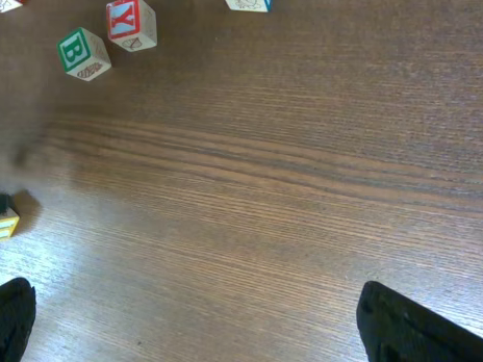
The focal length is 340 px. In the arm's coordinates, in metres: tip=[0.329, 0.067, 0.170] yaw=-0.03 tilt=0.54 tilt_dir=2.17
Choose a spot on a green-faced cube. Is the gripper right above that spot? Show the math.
Green-faced cube: pixel (83, 53)
Where the gripper would land: (271, 218)
Error right in the image ≈ -0.156 m
Error up in the image ≈ 0.137 m
Image right, in the arm's axes = (cos(yaw), sin(yaw)) = (cos(-0.03), sin(-0.03)) = (1.000, -0.030)
Image up, in the arm's axes = (-sin(yaw), cos(yaw)) = (0.030, 1.000)
Move = error right × image right + error up × image up = -0.156 × (1.000, -0.030) + 0.137 × (0.030, 1.000) = (-0.152, 0.142) m
New position = tip + move = (0.329, 0.067) + (-0.152, 0.142) = (0.177, 0.209) m
Distance to move = √((-0.152)² + 0.142²) = 0.208 m
Lined up (within 0.02 m)? 0.208 ≥ 0.02, so no
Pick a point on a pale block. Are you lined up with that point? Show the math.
Pale block: pixel (129, 13)
Where the gripper would land: (271, 218)
Error right in the image ≈ -0.111 m
Error up in the image ≈ 0.166 m
Image right, in the arm's axes = (cos(yaw), sin(yaw)) = (cos(-0.03), sin(-0.03)) = (1.000, -0.030)
Image up, in the arm's axes = (-sin(yaw), cos(yaw)) = (0.030, 1.000)
Move = error right × image right + error up × image up = -0.111 × (1.000, -0.030) + 0.166 × (0.030, 1.000) = (-0.106, 0.169) m
New position = tip + move = (0.329, 0.067) + (-0.106, 0.169) = (0.223, 0.236) m
Distance to move = √((-0.106)² + 0.169²) = 0.199 m
Lined up (within 0.02 m)? 0.199 ≥ 0.02, so no
